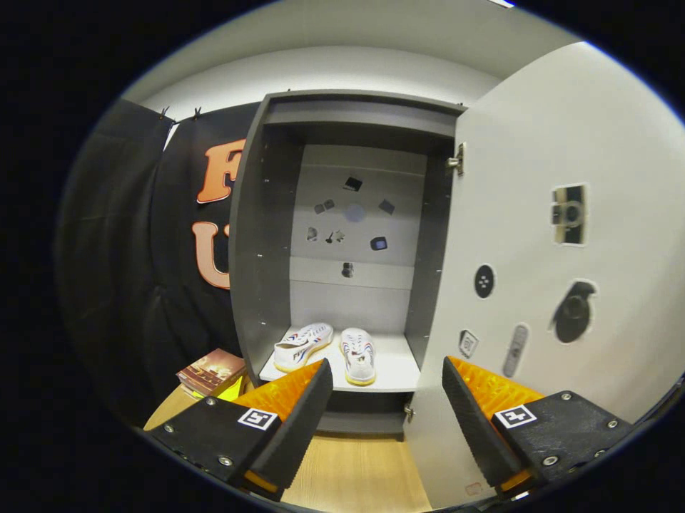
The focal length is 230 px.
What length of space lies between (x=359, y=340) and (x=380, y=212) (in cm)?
37.9

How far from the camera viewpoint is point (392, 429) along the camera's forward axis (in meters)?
0.422

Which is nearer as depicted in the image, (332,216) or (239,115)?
(332,216)

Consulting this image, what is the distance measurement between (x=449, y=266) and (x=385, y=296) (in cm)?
34.4

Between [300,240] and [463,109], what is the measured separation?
0.526m

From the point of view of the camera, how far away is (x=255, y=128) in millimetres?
327

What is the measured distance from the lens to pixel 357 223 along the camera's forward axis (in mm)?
620

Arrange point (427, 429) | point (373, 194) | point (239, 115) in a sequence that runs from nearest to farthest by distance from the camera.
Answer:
1. point (427, 429)
2. point (373, 194)
3. point (239, 115)

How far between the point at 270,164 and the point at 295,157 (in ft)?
0.491

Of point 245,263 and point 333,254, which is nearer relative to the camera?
point 245,263

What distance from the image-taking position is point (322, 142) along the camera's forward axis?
55.5cm

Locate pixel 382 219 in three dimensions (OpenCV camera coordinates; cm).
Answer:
(10.5, -11.6, 61.2)

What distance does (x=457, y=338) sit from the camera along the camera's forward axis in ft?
0.839

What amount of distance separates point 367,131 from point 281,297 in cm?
49.4

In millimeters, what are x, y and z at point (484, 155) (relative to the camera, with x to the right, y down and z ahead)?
(164, -146, 222)

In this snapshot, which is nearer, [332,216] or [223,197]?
[332,216]

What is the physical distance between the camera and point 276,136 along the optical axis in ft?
1.337

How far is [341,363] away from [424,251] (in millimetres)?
354

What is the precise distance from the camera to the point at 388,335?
61.7 centimetres

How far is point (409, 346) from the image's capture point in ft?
1.807

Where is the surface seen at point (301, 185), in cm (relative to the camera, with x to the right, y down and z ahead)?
(-12.0, -22.2, 61.4)

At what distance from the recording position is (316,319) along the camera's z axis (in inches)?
26.19

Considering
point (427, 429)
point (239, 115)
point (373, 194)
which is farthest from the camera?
point (239, 115)
